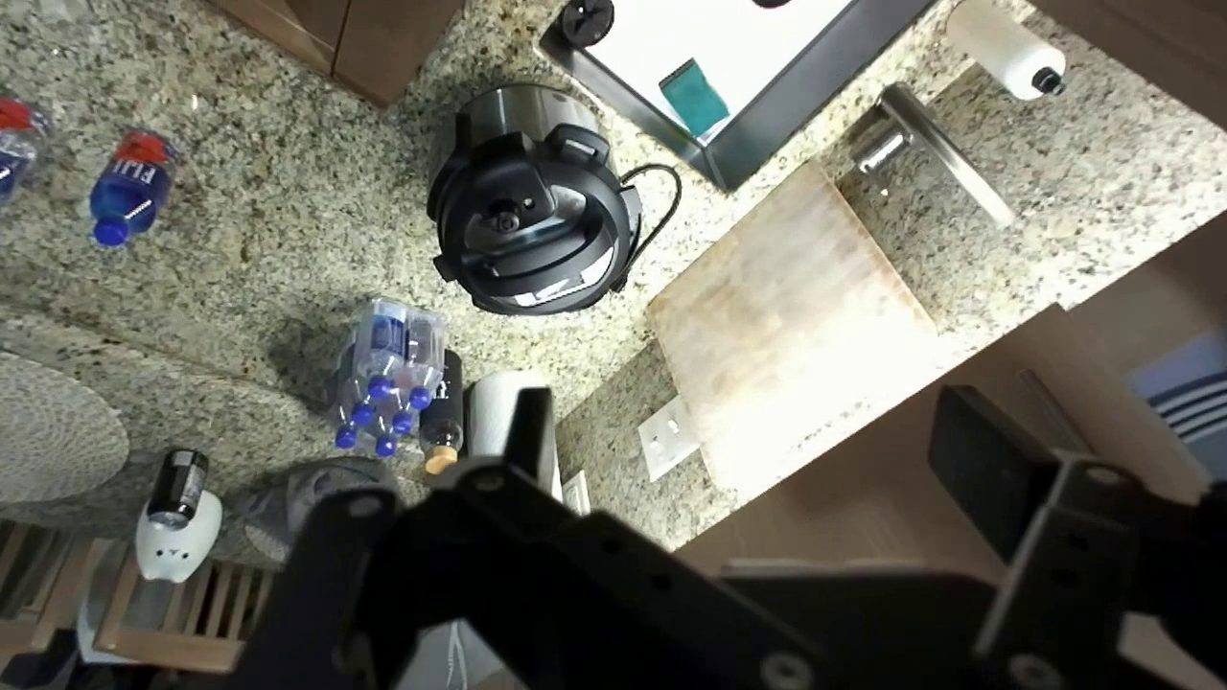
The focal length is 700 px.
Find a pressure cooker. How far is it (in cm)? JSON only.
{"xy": [528, 212], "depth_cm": 76.5}
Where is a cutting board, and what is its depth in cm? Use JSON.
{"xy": [786, 317], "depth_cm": 102.2}
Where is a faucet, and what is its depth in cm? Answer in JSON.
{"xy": [944, 159], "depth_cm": 72.7}
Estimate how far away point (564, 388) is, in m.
1.38
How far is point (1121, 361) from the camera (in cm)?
46.8
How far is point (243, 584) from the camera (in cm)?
170.7
